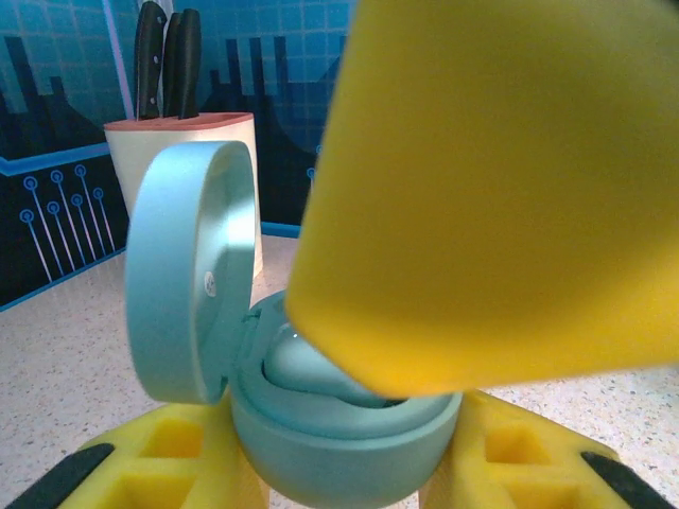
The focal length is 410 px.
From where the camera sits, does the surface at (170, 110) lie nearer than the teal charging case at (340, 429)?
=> no
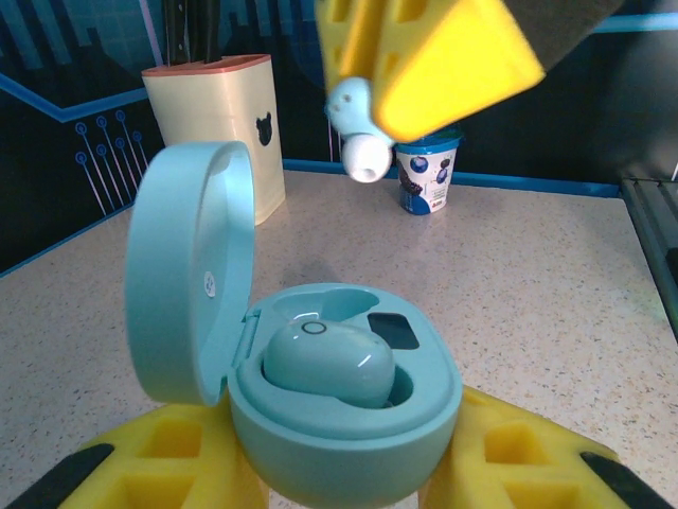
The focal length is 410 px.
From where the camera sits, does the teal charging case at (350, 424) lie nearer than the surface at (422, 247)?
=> yes
